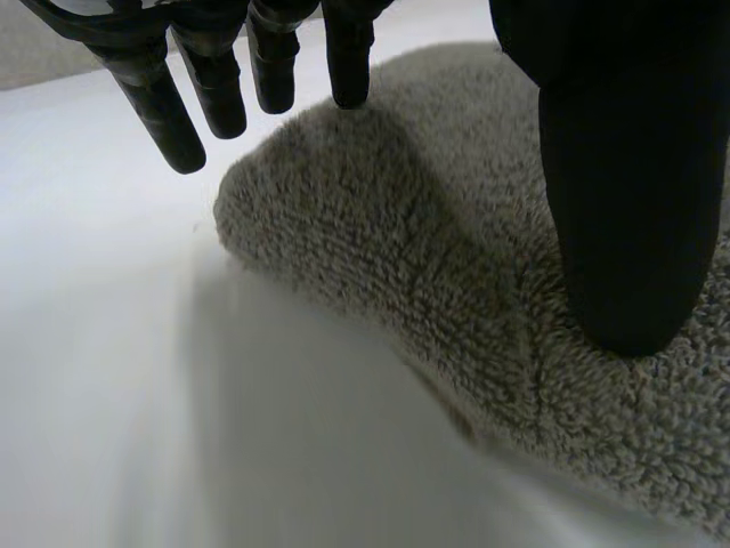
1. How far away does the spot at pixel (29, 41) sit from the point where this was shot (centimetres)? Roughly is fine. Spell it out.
Fifty-eight centimetres
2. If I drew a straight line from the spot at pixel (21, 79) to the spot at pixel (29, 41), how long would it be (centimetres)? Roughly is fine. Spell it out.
Five centimetres
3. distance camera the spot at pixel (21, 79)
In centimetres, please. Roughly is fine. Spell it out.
Sixty centimetres
